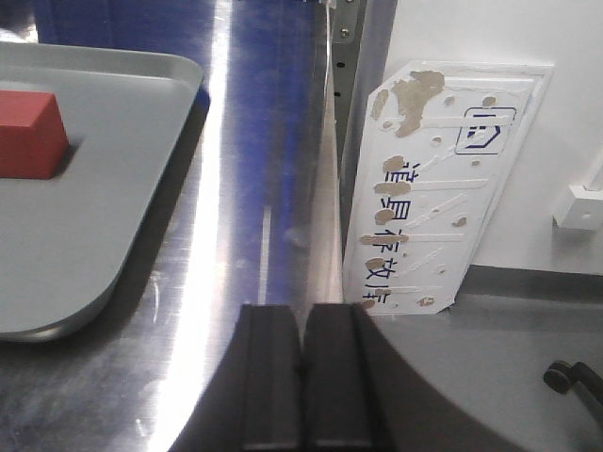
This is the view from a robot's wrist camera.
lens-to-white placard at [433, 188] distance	0.948 metres
